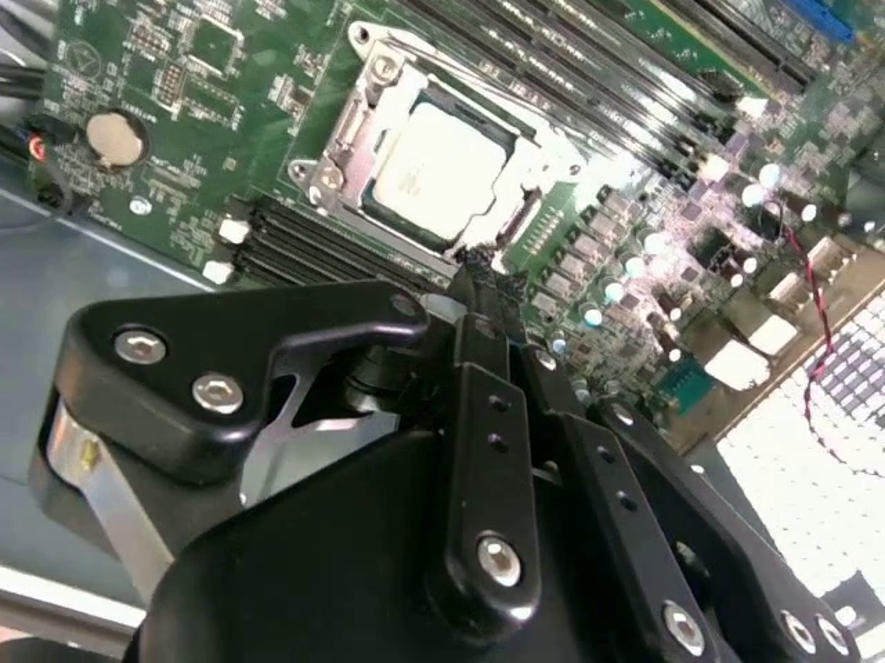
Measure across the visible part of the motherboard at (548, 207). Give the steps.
Physical size ≈ 31.3 cm
Opposite edges: (83, 207), (842, 207)
Size in pixels = 842 − 83 = 759 px
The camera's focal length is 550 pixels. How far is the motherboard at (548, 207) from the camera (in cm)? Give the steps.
Depth = focal length × physical size / size in pixels = 550 × 31.3 / 759 = 22.7 cm
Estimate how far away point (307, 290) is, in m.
0.101
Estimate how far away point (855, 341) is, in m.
0.203
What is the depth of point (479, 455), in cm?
7.8
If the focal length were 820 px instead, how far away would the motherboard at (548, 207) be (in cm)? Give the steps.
Depth = focal length × physical size / size in pixels = 820 × 31.3 / 759 = 33.8 cm
